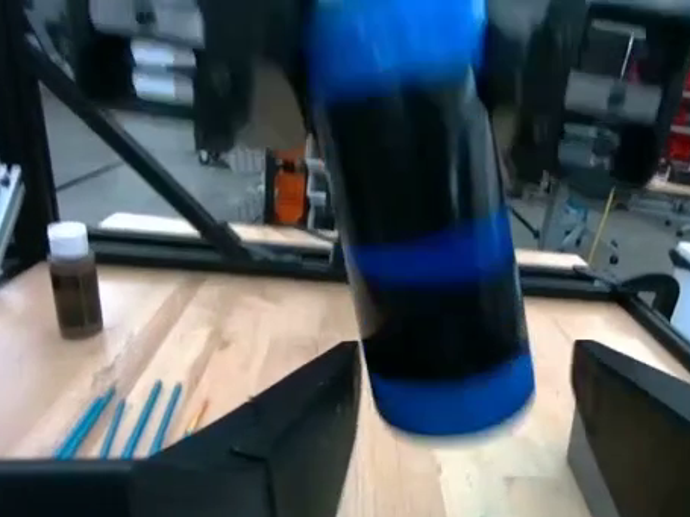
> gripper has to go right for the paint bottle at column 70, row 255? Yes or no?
no
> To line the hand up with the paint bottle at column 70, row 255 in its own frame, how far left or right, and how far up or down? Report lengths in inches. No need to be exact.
12 to the left; 3 down
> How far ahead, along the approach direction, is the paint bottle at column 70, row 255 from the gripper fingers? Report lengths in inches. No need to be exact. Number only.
11
